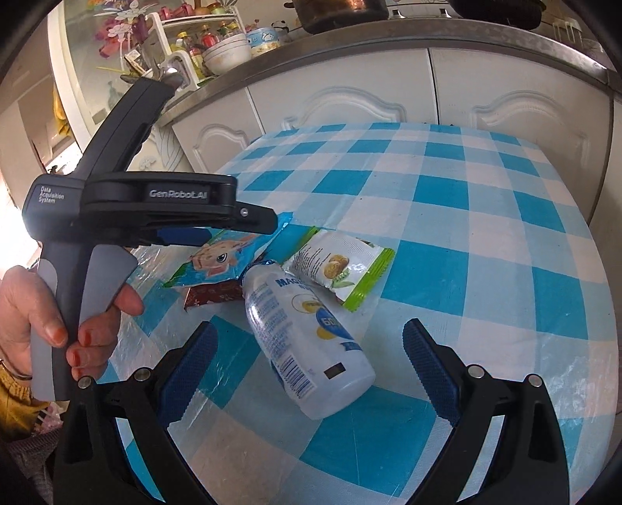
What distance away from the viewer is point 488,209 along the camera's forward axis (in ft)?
0.59

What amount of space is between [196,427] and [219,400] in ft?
0.09

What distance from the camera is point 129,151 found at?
92mm

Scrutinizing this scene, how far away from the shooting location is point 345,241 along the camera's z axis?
0.537 ft

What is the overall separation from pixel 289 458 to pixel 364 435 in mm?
42

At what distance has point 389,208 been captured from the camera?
0.21m

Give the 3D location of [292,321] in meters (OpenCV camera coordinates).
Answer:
(-0.009, 0.030, 0.109)

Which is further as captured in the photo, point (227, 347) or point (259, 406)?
point (227, 347)

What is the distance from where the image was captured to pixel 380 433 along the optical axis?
0.09m

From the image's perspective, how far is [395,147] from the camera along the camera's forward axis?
0.31m

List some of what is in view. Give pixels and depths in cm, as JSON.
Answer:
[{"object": "tablecloth", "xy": [486, 233], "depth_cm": 16.1}, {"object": "white plastic bottle", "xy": [307, 338], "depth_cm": 10.1}, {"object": "cow packet", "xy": [226, 260], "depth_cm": 16.8}]

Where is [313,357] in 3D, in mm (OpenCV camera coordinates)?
(0, 42, 94)

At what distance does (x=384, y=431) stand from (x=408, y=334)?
0.176 ft

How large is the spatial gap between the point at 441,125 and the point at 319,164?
0.826 ft

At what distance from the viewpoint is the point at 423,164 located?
25.6 cm

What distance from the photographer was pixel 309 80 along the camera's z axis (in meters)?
0.40

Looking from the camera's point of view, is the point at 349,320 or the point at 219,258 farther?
the point at 219,258

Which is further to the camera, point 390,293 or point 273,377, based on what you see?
point 390,293
